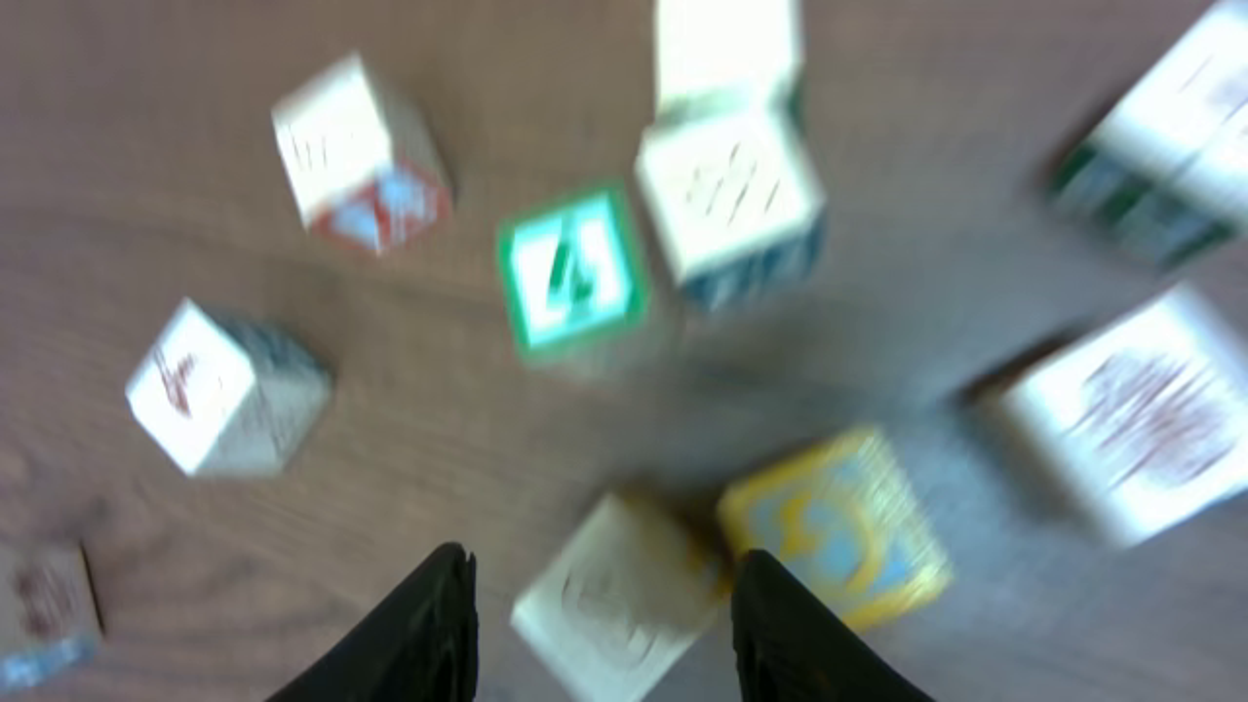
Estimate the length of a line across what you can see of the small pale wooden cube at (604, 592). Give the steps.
Actual size ≈ 2.8 cm
Endpoints: (562, 554), (678, 658)
Size in pixels = sqrt((678 - 562)^2 + (658 - 554)^2) = 156 px
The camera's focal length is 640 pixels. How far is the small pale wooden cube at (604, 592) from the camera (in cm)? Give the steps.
Depth = focal length * actual size / size in pixels = 640 * 2.8 / 156 = 11.5 cm
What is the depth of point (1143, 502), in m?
0.099
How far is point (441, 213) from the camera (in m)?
0.180
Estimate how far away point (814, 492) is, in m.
0.112
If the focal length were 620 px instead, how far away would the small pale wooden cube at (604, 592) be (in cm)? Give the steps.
Depth = focal length * actual size / size in pixels = 620 * 2.8 / 156 = 11.1 cm
